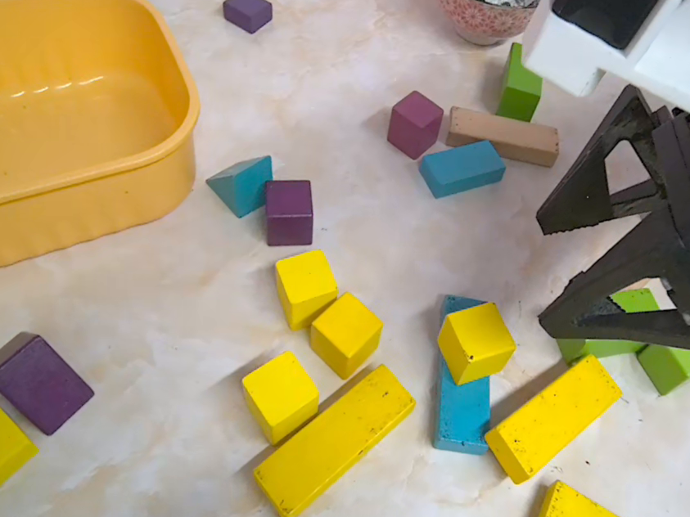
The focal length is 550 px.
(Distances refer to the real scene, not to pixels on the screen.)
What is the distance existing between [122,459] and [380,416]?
0.446 feet

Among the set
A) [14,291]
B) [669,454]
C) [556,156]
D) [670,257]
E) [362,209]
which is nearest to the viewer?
[670,257]

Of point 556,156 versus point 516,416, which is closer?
point 516,416

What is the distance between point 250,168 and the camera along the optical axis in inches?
14.13

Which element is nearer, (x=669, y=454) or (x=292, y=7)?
(x=669, y=454)

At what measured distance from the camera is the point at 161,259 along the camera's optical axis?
0.36 metres

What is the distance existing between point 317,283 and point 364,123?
173 millimetres

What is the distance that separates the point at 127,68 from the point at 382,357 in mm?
283

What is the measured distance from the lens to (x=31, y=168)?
15.28 inches

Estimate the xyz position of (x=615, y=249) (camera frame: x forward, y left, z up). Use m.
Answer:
(0.218, -0.113, 0.003)

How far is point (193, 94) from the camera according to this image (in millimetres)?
352

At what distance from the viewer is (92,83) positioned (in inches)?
17.16

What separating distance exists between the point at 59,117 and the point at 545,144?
36.2 centimetres

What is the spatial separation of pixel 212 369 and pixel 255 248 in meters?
0.09

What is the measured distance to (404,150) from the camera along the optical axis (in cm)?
43.2

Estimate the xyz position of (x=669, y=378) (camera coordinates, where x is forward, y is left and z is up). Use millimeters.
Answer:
(322, -204, -70)

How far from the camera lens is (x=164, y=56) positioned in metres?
0.39

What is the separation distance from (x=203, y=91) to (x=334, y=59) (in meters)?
0.12

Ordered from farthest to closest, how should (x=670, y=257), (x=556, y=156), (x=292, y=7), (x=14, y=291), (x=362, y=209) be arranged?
(x=292, y=7) → (x=556, y=156) → (x=362, y=209) → (x=14, y=291) → (x=670, y=257)

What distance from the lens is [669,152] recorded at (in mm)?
218

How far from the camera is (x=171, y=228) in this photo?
0.38 metres

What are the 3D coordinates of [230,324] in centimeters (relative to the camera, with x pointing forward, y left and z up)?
(33.9, 6.8, -3.8)

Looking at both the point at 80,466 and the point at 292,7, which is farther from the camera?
the point at 292,7
